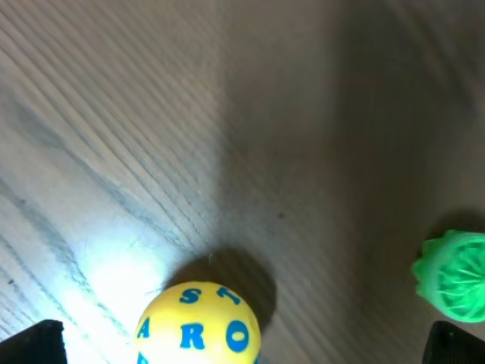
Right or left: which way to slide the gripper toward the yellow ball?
left
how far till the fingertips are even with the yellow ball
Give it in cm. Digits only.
5.4
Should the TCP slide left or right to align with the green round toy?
right
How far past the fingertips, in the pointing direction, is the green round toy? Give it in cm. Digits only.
10.3
